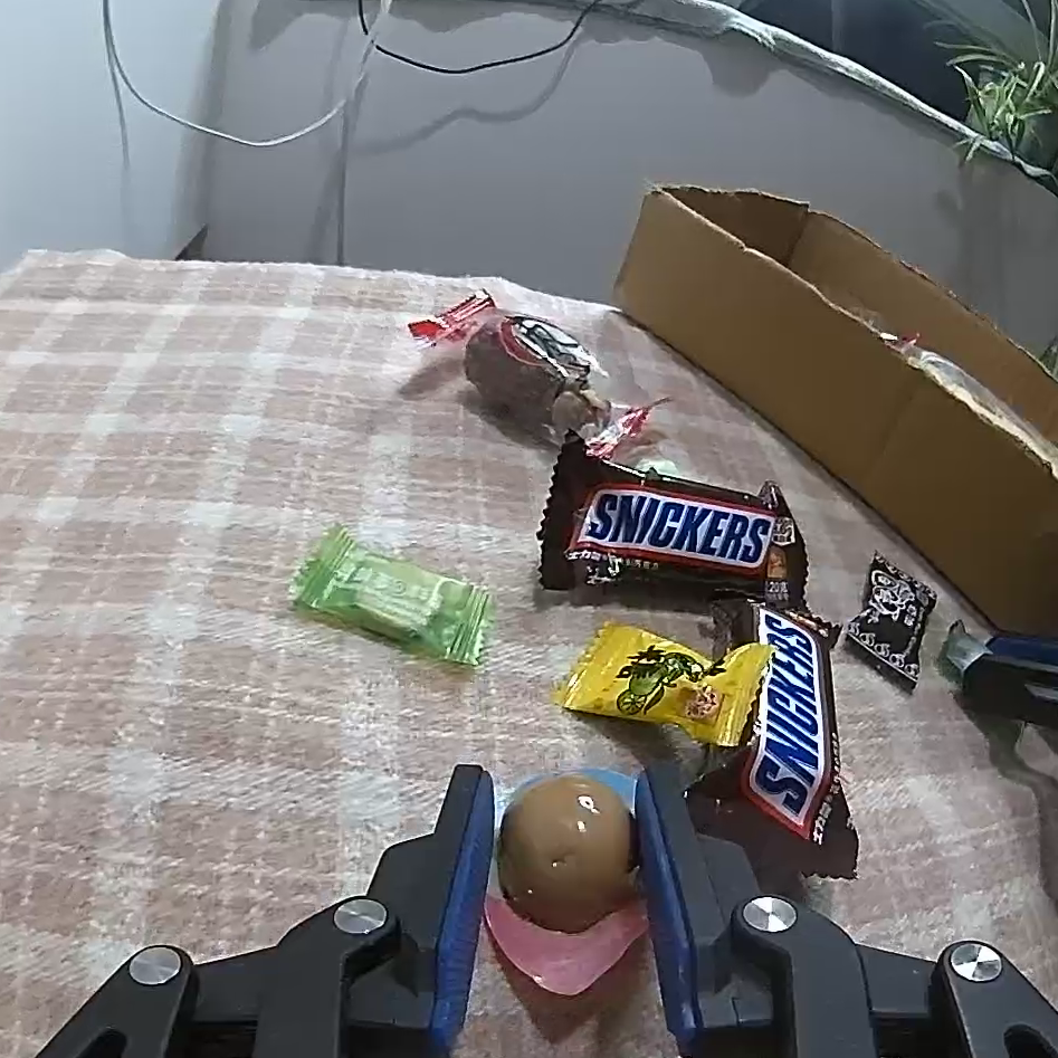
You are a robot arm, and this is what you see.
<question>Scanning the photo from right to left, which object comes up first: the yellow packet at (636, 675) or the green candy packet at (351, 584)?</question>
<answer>the yellow packet</answer>
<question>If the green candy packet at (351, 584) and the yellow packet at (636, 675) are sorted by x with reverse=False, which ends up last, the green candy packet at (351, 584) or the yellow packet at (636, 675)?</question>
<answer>the yellow packet</answer>
